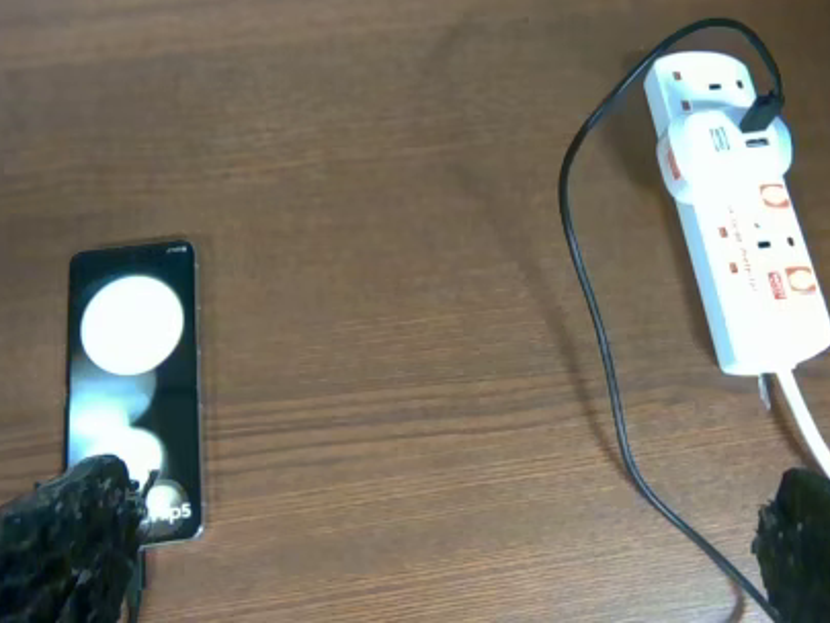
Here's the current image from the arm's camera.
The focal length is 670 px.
Operator: With pixel rows counted downward from the top edge, which has the larger row number, the white plug adapter at (724, 162) or the phone at (132, 292)?
Robot: The phone.
Operator: To slide the white plug adapter at (724, 162) away from the centre of the photo, which side of it should I push, left or right?
Robot: Left.
Operator: Looking at a transparency of this image from the side where it reads correctly, is the phone at (132, 292) to the right or left?
Robot: Left.
Operator: Pushing the phone at (132, 292) in a straight line until it touches the white plug adapter at (724, 162): which way does the phone at (132, 292) travel in the camera's view, left or right?
Robot: Right.
Operator: Cutting away the image from the bottom up, is the white plug adapter at (724, 162) gone before the phone at (132, 292)?
Robot: No.
